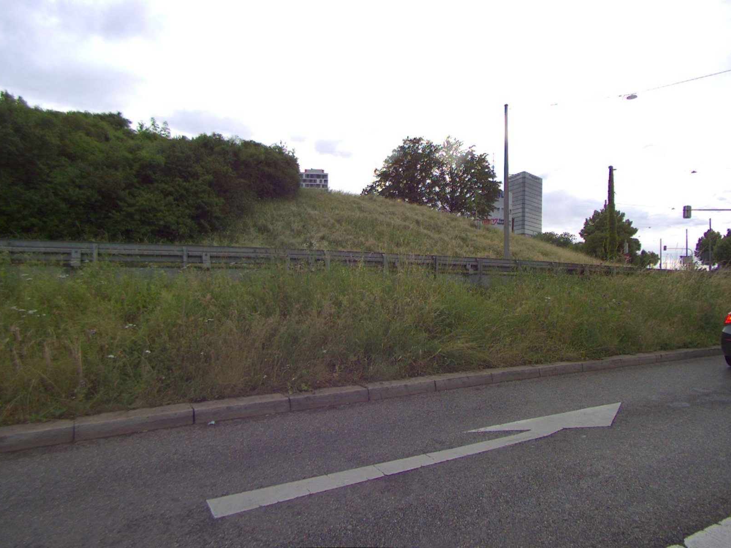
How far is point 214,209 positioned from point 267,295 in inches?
736

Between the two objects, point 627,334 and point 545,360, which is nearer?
point 545,360

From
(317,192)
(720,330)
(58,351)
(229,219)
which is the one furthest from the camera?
(317,192)

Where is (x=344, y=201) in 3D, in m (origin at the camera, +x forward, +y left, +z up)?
(37.20, 1.78, 5.76)

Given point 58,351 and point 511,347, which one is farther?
point 511,347

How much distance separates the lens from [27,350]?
473cm

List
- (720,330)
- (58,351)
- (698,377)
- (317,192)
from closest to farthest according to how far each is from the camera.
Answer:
(58,351) < (698,377) < (720,330) < (317,192)

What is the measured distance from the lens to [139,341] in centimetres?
531

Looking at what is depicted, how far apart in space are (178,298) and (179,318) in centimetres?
58

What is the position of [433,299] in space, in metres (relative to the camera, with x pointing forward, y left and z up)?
(7.46, -1.11, -0.40)

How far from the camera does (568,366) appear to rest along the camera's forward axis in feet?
23.4

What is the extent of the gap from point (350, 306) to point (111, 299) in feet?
11.3

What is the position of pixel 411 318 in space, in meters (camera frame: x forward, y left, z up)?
(7.25, -0.73, -0.68)

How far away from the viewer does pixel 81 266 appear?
6.30 metres

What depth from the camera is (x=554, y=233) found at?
71.4 m

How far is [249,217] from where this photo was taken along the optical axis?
90.9 ft

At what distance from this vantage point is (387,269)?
8.56 m

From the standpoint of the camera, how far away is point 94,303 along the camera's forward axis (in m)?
5.52

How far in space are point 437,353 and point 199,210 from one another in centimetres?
2068

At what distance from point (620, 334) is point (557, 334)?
1.70 metres

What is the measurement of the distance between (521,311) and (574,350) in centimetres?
104

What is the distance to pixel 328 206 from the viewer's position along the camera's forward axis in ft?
109

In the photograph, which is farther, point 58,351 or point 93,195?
point 93,195
